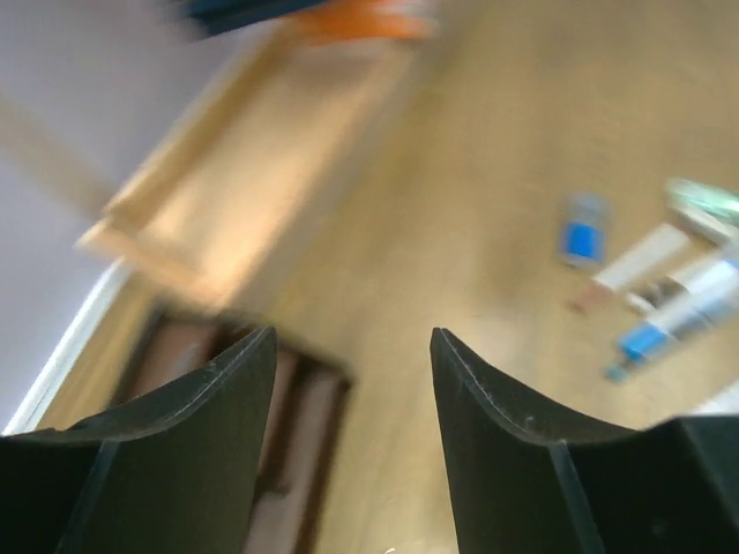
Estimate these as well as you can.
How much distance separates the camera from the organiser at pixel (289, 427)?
14.3 inches
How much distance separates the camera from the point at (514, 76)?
22.1 inches
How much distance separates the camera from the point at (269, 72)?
25.4 inches
